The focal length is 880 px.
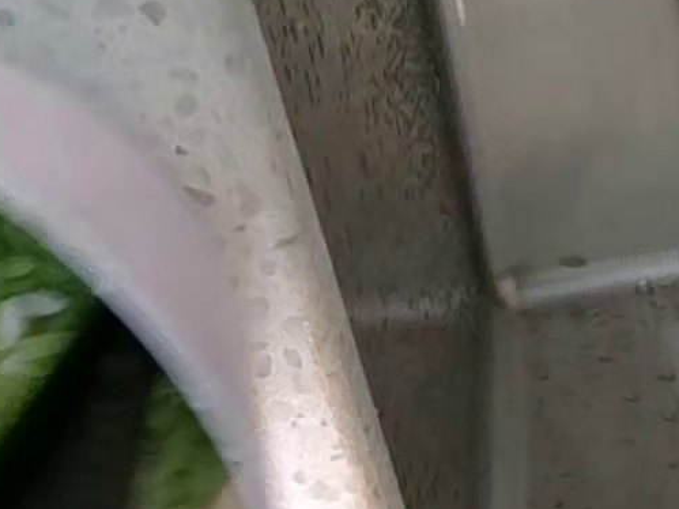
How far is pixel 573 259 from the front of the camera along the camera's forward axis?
0.339 m

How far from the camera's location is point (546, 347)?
32.0 centimetres

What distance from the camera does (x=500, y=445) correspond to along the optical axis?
28.4cm

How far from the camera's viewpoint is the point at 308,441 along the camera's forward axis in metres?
0.144

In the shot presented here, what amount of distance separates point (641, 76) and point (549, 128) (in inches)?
1.40

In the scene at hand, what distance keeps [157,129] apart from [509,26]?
208mm

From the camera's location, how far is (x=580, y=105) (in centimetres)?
31.6

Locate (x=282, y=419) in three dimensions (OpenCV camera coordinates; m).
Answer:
(-0.009, 0.027, 0.143)

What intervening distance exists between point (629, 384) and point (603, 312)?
0.040 meters

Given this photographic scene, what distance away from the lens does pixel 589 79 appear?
0.313 meters

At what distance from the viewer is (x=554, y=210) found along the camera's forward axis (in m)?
0.332

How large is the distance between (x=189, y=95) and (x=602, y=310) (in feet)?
0.786

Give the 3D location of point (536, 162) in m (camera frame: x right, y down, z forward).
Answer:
(0.073, -0.033, 0.326)

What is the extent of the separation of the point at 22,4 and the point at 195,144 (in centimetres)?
3.0

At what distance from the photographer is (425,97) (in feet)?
0.916

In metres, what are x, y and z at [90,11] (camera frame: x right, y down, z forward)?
(-0.034, -0.033, 0.125)

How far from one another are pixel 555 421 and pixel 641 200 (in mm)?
93

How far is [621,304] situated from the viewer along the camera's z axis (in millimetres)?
330
